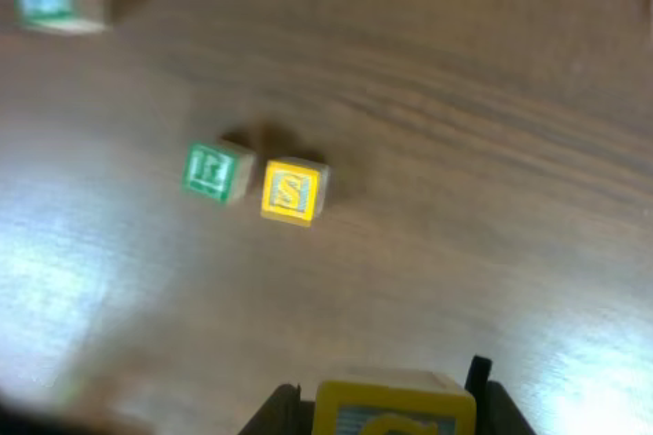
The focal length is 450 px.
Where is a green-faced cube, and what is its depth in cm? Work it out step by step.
Pixel: (221, 163)
Endpoints: (188, 162), (249, 179)
Span in pixels = sqrt((249 - 188)**2 + (179 - 162)**2) = 63 px
Real span ~ 3.8 cm
Distance from the camera = focal length * real span / span in pixels = 450 * 3.8 / 63 = 27.1 cm
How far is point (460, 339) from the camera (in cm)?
31.0
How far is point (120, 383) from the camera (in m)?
0.359
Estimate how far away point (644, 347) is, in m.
0.295
